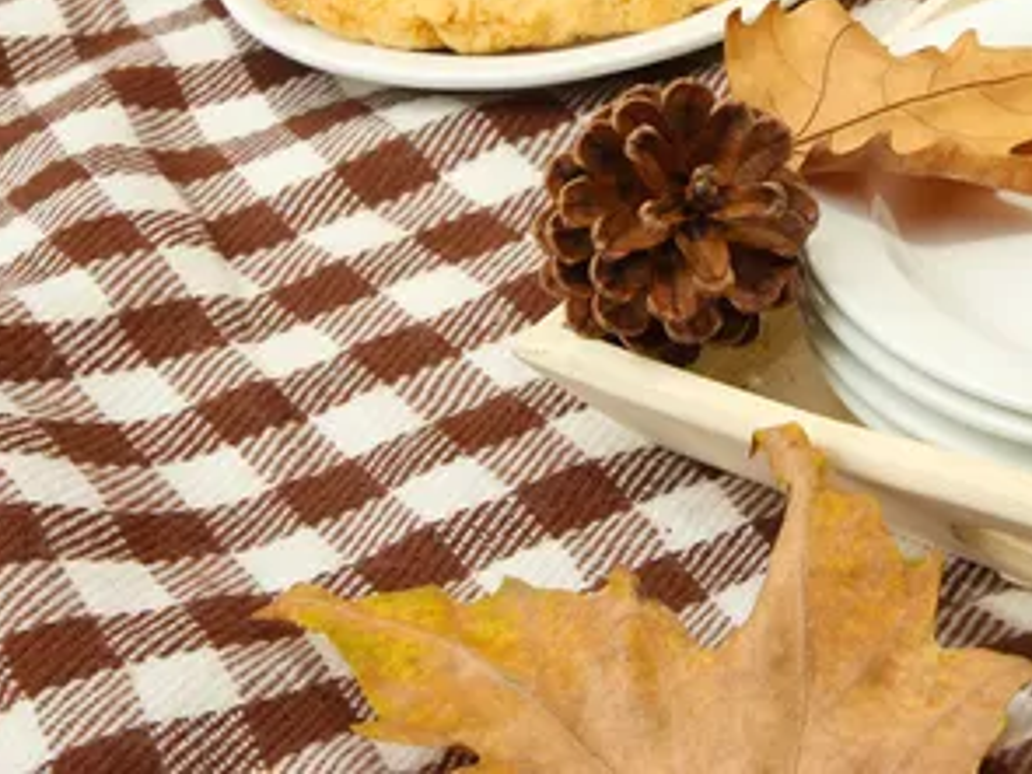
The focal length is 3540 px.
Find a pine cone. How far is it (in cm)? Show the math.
Pixel: (676, 222)
Edges: (568, 323), (785, 124)
Size in pixels = √((785 - 568)² + (323 - 124)²) = 294 px
Real size ≈ 6.5 cm
Depth = focal length · real size / size in pixels = 3540 · 6.5 / 294 = 78.3 cm
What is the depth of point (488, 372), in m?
0.866
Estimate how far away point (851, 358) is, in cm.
78.6
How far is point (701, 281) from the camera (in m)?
0.777
